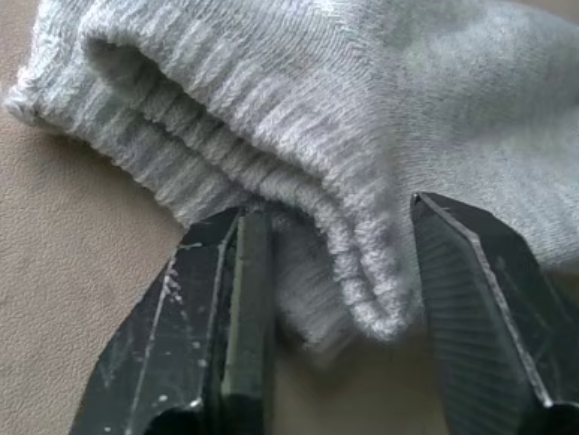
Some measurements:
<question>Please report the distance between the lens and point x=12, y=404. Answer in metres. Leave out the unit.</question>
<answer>0.088</answer>
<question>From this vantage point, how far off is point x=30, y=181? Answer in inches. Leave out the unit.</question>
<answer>4.0</answer>
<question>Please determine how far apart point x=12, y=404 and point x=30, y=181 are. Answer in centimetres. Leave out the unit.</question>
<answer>3.6</answer>
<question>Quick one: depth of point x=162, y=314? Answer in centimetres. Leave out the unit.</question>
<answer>6.8</answer>
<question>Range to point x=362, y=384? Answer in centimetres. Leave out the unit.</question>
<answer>10.7</answer>
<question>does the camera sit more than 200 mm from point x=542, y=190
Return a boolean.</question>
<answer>False</answer>
